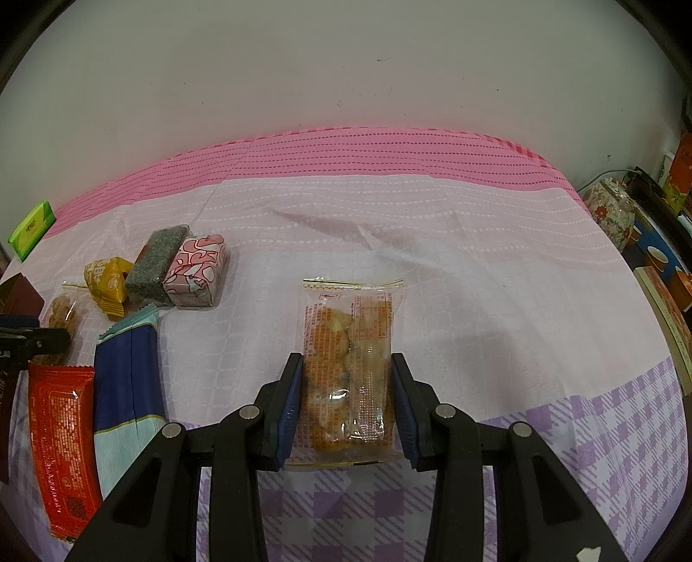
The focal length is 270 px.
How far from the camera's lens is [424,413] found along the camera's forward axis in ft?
0.257

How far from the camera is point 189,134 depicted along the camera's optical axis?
1.066 ft

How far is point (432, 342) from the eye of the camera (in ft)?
0.437

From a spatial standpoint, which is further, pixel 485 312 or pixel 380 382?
pixel 485 312

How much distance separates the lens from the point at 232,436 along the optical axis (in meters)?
0.065

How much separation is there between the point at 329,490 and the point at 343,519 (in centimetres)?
1.5

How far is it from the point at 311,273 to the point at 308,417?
0.306 feet

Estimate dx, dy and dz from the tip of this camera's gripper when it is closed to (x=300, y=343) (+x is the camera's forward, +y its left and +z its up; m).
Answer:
(0.008, 0.024, 0.010)

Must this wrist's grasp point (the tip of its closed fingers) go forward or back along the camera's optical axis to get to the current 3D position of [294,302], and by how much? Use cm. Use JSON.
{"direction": "forward", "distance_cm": 2.6}

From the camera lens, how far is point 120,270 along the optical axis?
0.465 feet

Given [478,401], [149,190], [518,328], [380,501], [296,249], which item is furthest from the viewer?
[149,190]

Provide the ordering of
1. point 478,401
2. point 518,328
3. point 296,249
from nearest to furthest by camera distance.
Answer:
point 478,401
point 518,328
point 296,249

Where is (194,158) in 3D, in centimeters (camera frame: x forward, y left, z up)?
(32.3, 22.7, 20.7)

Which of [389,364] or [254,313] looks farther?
[254,313]

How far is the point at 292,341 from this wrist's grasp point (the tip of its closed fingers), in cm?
3.2

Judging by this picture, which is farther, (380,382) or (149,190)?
(149,190)

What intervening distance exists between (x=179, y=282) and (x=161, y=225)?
0.129 meters

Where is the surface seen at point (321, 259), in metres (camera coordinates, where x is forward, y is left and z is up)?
(0.177, 0.015, 0.023)

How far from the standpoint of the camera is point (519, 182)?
0.264m

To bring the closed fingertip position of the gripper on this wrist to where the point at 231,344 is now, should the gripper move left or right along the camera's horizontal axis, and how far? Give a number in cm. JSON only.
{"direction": "left", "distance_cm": 6.3}

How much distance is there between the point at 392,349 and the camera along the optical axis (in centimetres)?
13.3

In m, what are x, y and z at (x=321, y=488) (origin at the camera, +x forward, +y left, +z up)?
(0.090, 0.009, -0.082)

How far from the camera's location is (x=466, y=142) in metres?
0.310

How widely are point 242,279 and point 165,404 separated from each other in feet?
0.307

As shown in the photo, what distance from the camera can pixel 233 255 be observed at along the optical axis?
0.181 meters

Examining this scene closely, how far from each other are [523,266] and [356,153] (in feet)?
0.743

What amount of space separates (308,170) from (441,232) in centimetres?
16.3
